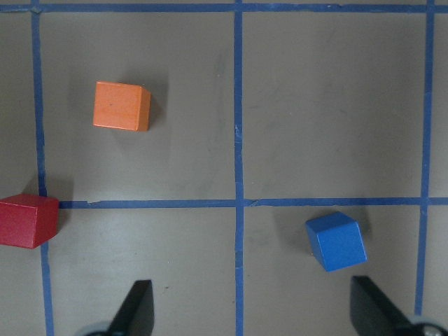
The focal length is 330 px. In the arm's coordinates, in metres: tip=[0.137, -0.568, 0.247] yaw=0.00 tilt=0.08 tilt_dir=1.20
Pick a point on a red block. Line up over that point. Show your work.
Red block: at (29, 216)
Spot straight below the gripper: (230, 210)
Gap right in the image ≈ -0.223 m
Gap up in the image ≈ 0.006 m
Image right, in the arm's axes = (cos(yaw), sin(yaw)) = (cos(0.00), sin(0.00)) = (1.000, 0.000)
Image up, in the arm's axes = (-sin(yaw), cos(yaw)) = (0.000, 1.000)
Move = gap right × image right + gap up × image up = -0.223 × (1.000, 0.000) + 0.006 × (0.000, 1.000) = (-0.223, 0.006) m
Target = tip + move = (0.137, -0.568) + (-0.223, 0.006) = (-0.086, -0.562) m
Length of the move = √((-0.223)² + 0.006²) = 0.223 m
Lined up to begin with (within 0.02 m)? 0.223 ≥ 0.02, so no
